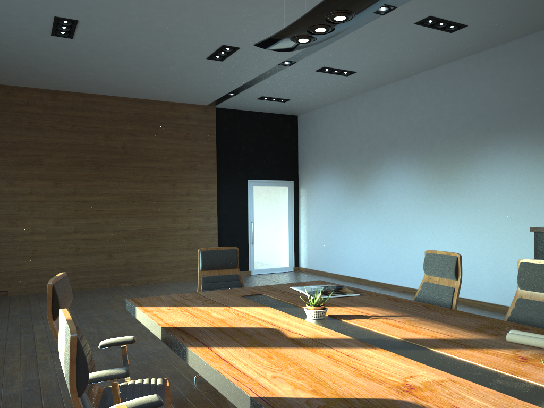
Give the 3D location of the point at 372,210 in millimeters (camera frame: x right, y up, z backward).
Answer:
(1906, 298, -8959)

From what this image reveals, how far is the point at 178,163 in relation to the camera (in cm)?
976

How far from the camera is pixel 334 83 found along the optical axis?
331 inches

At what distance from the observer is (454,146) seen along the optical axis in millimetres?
7240

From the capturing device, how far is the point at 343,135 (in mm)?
9667

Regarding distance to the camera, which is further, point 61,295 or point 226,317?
point 226,317

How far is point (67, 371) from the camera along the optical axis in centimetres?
139

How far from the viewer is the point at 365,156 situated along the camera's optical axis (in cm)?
908

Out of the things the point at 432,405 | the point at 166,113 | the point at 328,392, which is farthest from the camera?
the point at 166,113

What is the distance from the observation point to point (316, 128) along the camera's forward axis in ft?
34.5

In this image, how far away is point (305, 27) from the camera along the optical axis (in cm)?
277

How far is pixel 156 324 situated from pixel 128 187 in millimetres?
6963

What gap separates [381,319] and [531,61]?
16.6ft

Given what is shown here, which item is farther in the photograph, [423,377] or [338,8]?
[338,8]

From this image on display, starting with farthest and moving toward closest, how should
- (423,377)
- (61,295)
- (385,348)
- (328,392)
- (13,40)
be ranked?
1. (13,40)
2. (61,295)
3. (385,348)
4. (423,377)
5. (328,392)

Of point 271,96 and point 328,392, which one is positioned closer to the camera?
point 328,392

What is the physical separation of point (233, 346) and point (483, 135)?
19.2 ft

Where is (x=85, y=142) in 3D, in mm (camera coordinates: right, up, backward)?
(-3526, 1569, -8886)

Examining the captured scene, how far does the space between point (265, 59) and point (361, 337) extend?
5.52m

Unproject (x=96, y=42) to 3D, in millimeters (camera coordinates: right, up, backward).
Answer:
(-2325, 2430, -6251)

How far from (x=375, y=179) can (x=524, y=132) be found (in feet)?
9.81

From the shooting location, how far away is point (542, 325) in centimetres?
291

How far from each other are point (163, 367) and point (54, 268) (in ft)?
17.3
